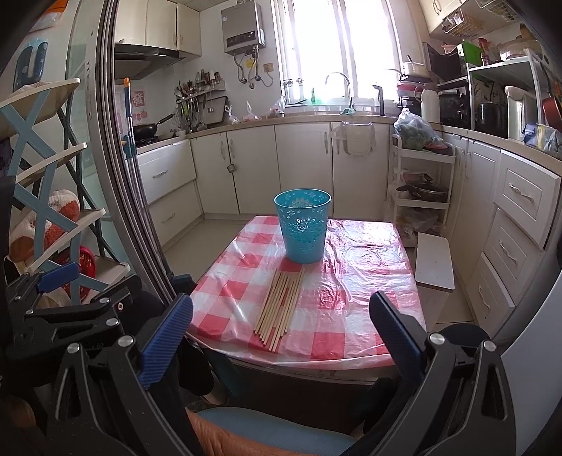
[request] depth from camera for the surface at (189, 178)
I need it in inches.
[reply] Roughly 66.9 in from the viewpoint.
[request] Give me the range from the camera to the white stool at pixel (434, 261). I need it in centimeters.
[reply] About 71.9 cm from the camera.
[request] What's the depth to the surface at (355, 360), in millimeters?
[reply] The camera is 296 mm from the surface at (355, 360).
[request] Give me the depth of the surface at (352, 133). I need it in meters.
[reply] 1.164 m or so.
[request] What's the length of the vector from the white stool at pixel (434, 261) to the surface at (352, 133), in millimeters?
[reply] The distance is about 874 mm.
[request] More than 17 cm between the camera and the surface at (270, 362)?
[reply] Yes
